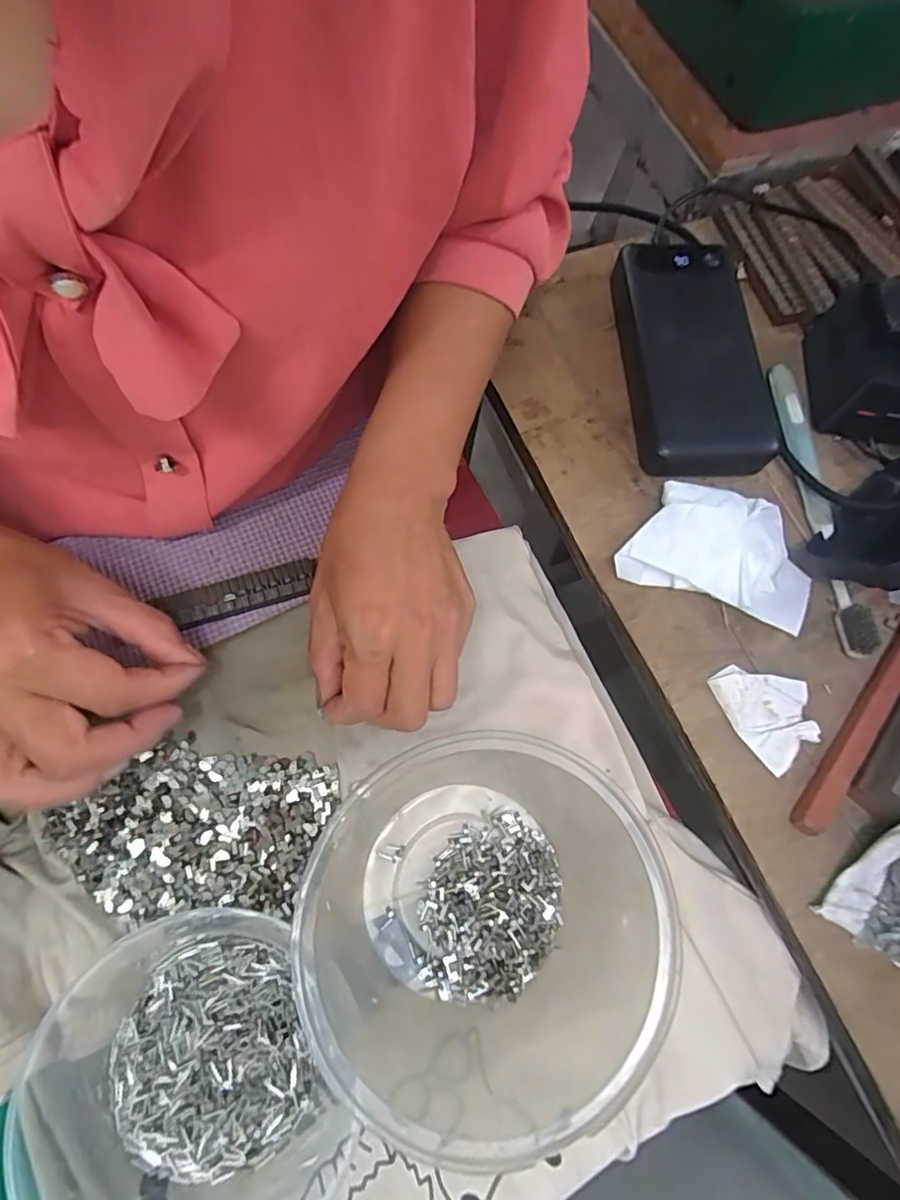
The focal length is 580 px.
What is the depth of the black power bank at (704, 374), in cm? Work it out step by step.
Edge pixels: (674, 244), (715, 477)
True size parallel to the image plane: about 14.0 cm
Size in the image = sqrt((715 - 674)^2 + (477 - 244)^2) = 237 px
Depth = focal length * true size / size in the image = 580 * 14.0 / 237 = 34.3 cm
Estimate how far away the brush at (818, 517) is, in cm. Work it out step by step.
Edge pixels: (770, 370), (866, 657)
True size parallel to the image plane: about 17.3 cm
Size in the image = sqrt((866 - 770)^2 + (657 - 370)^2) = 303 px
Depth = focal length * true size / size in the image = 580 * 17.3 / 303 = 33.1 cm
